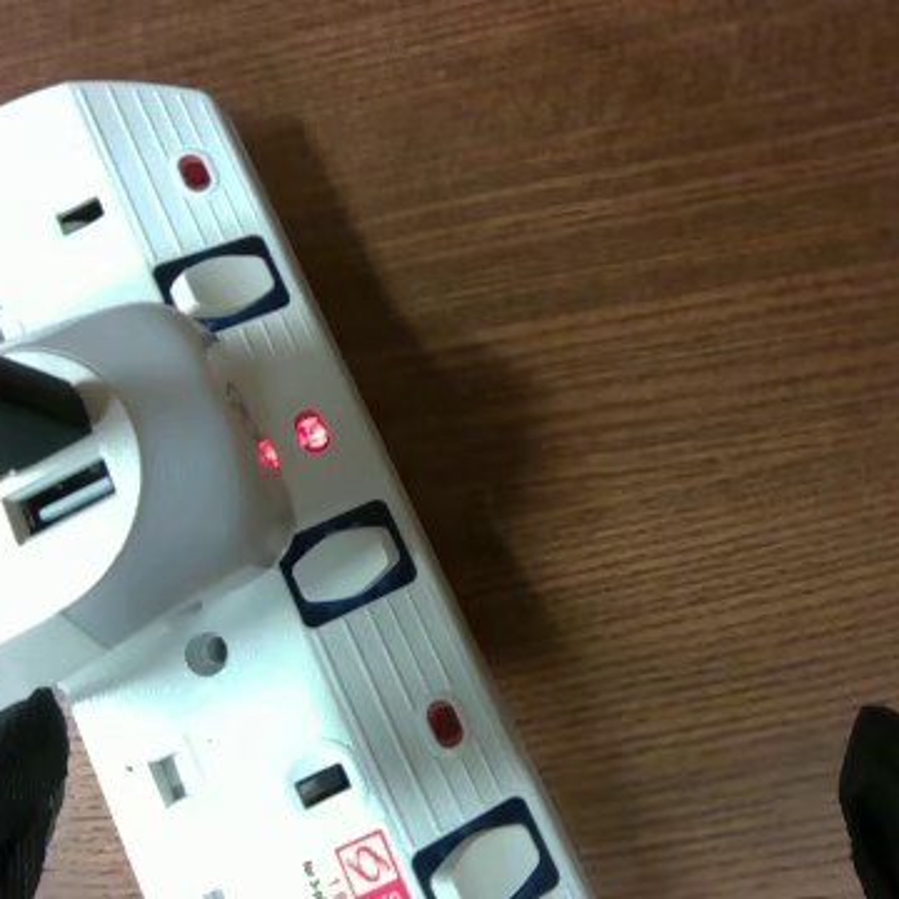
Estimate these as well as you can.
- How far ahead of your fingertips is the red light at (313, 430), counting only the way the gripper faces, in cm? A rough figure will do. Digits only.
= 6
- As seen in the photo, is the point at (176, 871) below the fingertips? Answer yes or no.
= Yes
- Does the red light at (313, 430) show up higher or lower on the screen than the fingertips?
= Higher
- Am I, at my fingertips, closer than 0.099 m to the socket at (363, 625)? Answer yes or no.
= Yes
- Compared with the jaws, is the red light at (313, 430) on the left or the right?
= left
